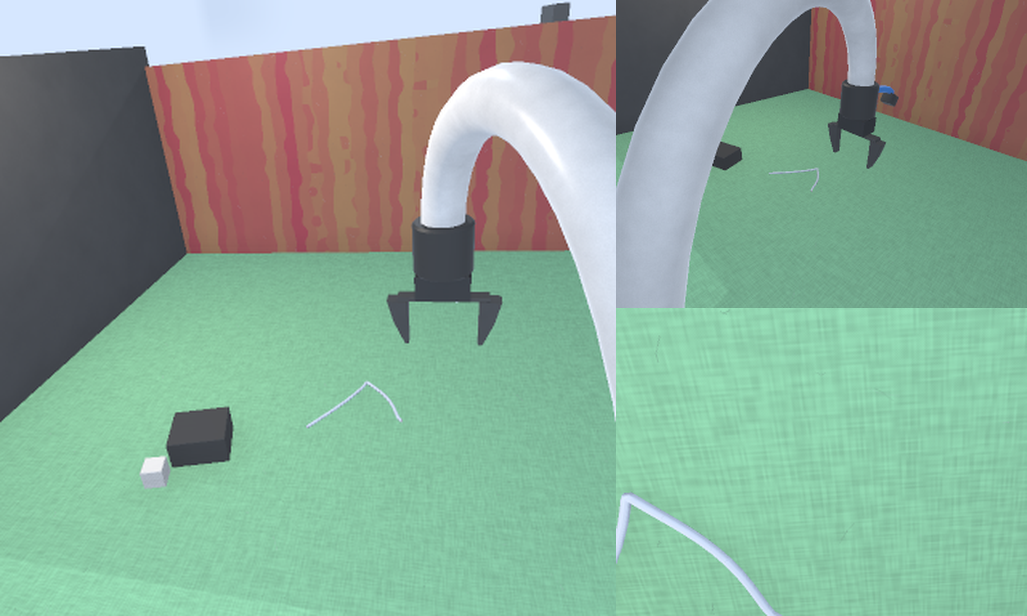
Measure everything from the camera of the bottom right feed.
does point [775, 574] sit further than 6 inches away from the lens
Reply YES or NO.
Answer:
YES.
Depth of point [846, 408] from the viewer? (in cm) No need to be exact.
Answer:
19
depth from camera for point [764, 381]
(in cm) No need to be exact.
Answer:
19
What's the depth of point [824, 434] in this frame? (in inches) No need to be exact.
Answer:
8
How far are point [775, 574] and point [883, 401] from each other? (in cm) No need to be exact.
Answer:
10
